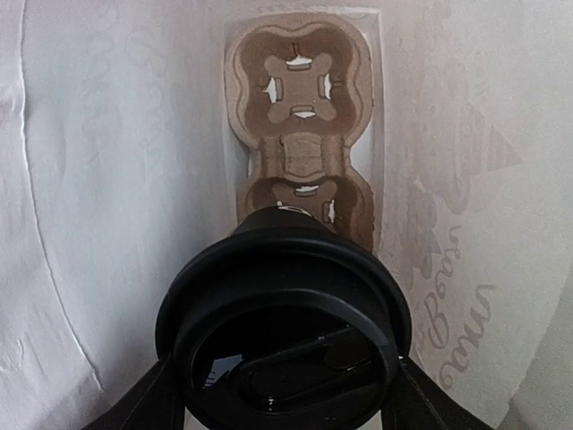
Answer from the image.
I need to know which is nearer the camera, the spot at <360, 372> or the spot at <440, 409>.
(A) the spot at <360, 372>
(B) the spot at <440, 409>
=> B
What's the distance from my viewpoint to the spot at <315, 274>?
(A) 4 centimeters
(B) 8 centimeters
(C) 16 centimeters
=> B
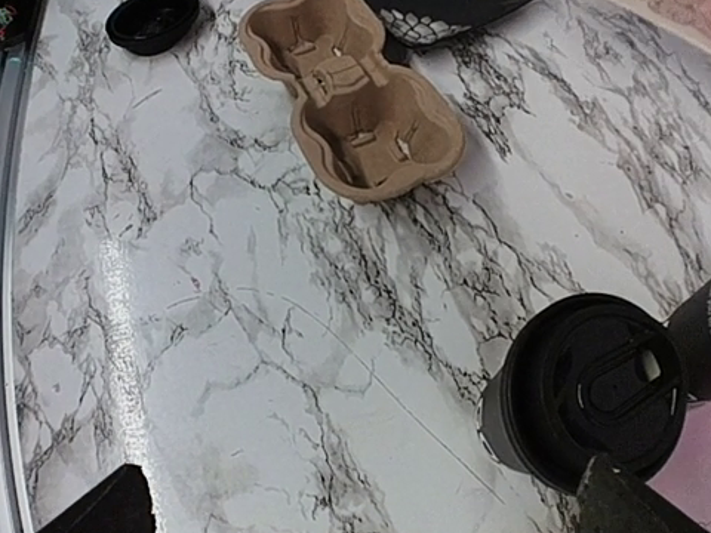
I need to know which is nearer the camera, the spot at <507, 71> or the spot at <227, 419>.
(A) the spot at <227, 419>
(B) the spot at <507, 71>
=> A
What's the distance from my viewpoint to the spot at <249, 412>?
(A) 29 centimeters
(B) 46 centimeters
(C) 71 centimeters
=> A
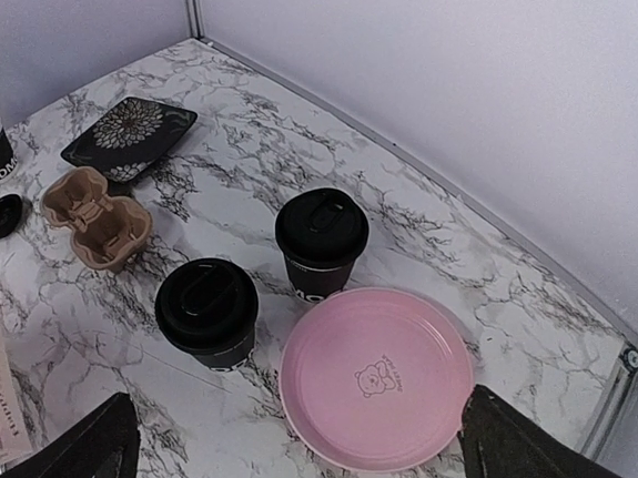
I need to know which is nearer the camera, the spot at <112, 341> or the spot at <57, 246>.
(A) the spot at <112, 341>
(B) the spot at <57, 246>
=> A
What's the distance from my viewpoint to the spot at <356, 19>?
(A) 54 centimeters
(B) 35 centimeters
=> A
